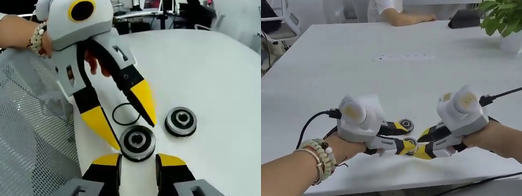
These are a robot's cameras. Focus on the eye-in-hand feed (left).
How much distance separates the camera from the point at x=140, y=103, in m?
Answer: The point at x=140, y=103 sits about 0.114 meters away.
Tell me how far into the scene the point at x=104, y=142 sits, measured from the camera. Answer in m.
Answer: I'd estimate 0.144 meters.
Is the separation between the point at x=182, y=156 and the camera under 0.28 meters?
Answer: yes
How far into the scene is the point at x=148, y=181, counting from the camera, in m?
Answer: Roughly 0.102 meters.
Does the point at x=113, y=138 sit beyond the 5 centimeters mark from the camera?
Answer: yes
